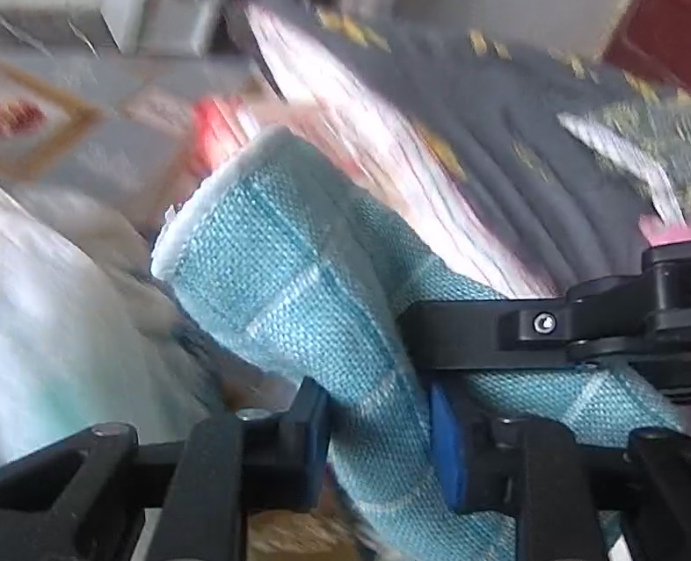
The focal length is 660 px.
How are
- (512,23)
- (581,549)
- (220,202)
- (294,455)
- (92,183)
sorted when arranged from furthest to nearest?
1. (512,23)
2. (92,183)
3. (220,202)
4. (294,455)
5. (581,549)

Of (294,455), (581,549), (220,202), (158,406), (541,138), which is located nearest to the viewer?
(581,549)

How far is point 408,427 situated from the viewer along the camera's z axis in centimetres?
13.9

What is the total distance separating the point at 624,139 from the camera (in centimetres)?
71.9

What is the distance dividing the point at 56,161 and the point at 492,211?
13.12 inches

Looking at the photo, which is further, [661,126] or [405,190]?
[661,126]

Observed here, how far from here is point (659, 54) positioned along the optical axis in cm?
251.7

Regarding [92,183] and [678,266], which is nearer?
[678,266]

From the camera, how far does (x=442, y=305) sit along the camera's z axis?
0.473 feet

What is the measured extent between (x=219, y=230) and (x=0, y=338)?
126 mm

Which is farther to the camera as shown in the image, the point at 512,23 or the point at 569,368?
the point at 512,23

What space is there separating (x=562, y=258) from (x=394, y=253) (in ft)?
1.297

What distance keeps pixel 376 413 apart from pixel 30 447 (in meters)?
0.126

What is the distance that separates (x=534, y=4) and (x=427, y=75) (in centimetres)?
201.5

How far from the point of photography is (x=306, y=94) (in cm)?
58.8

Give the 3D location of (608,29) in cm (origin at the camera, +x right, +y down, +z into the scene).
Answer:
(119.5, -113.3, 267.8)

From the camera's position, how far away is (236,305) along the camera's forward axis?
0.133 meters

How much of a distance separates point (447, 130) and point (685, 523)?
1.791 ft

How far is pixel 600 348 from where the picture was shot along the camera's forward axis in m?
0.128

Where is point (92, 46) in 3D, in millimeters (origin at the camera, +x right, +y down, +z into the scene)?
(-666, -598, 1555)

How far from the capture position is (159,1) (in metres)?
1.565

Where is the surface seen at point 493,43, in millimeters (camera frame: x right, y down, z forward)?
(192, -309, 808)

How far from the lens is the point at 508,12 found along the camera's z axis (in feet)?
7.738
